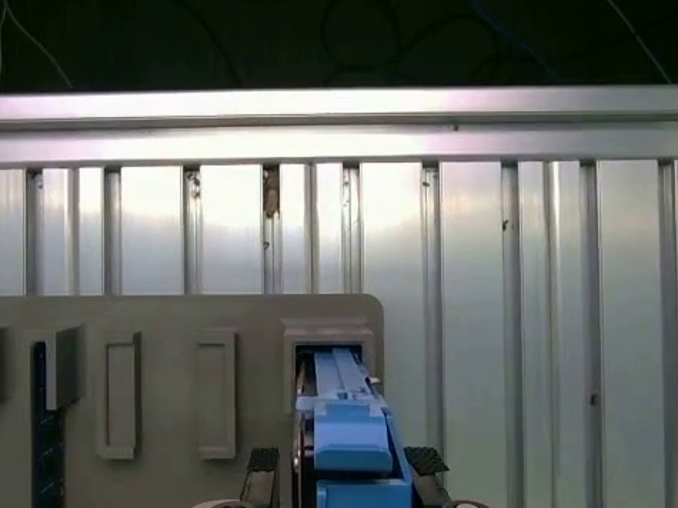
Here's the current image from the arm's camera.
The range from the camera to the spot at pixel [123, 16] is 109.6 cm.
Seen from the camera, the spot at pixel [613, 226] lies at a depth of 29.0 cm.
In camera coordinates, the spot at pixel [241, 431] has a depth of 26.7 cm.
The photo places the spot at pixel [667, 146] at a depth of 29.1 cm.
